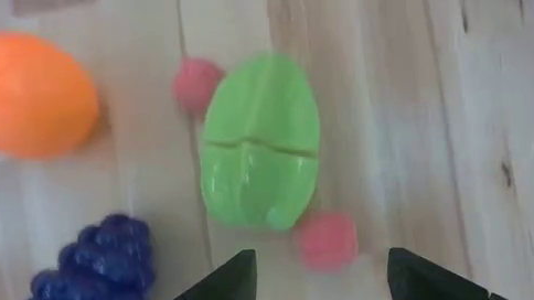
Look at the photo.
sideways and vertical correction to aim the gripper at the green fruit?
2.2 cm left / 2.2 cm up.

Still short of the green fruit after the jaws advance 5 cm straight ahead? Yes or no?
No.

